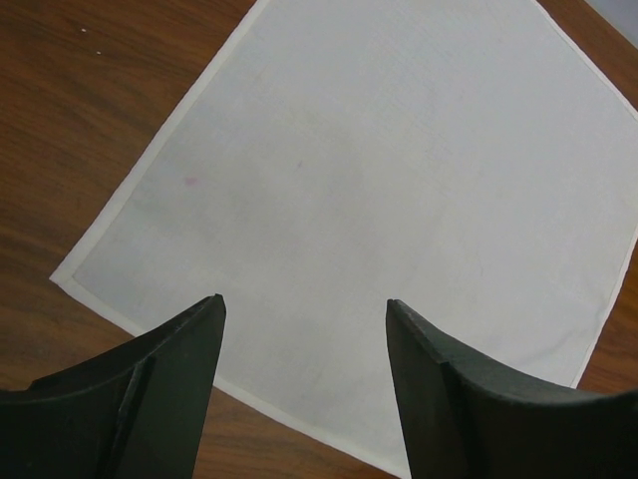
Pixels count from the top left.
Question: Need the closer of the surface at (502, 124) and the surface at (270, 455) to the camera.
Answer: the surface at (270, 455)

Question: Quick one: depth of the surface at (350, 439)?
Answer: roughly 33.1 centimeters

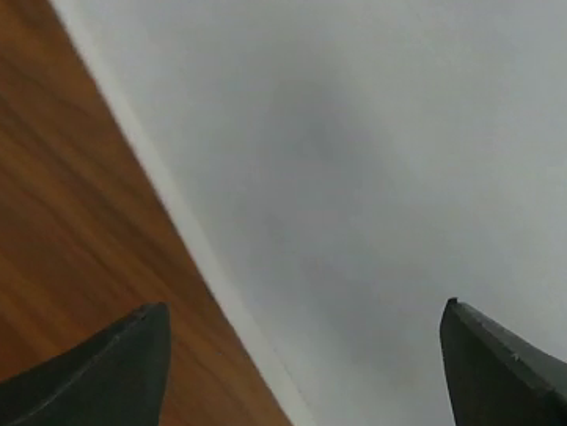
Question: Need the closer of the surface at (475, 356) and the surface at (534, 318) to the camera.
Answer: the surface at (475, 356)

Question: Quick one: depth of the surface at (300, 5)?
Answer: roughly 21.5 centimeters

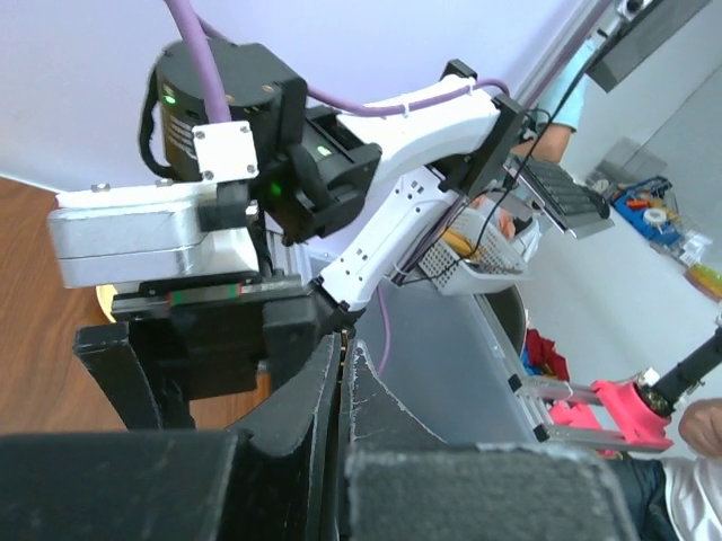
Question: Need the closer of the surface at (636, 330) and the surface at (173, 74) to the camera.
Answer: the surface at (173, 74)

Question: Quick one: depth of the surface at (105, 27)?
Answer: roughly 58.1 centimeters

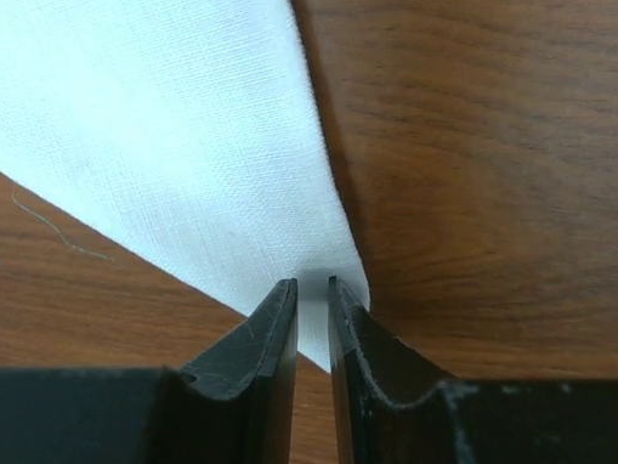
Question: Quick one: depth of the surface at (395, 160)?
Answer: roughly 12.8 centimeters

